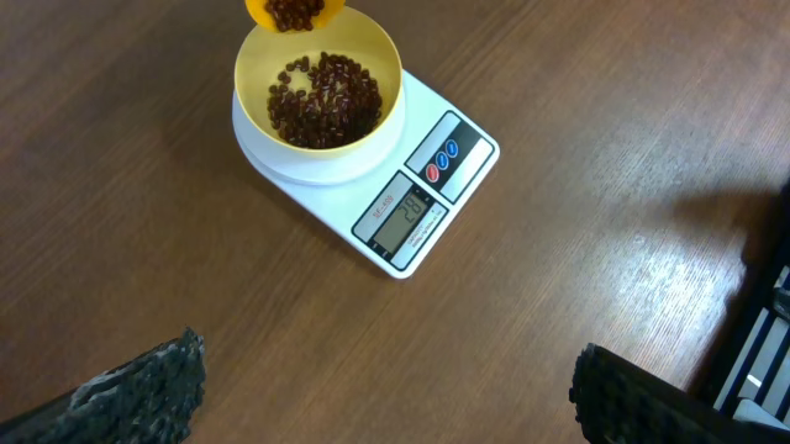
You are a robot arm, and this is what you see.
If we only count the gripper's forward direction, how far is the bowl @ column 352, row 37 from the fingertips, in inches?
11.2

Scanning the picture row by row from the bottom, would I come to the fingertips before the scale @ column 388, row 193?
yes

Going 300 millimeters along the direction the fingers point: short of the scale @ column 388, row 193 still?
no

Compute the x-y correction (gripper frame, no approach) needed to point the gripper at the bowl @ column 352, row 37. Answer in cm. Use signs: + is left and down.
(3.5, -6.5)

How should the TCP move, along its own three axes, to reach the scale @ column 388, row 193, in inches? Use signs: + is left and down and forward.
(0.2, 2.1, 9.6)

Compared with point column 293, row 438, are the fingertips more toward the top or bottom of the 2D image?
top

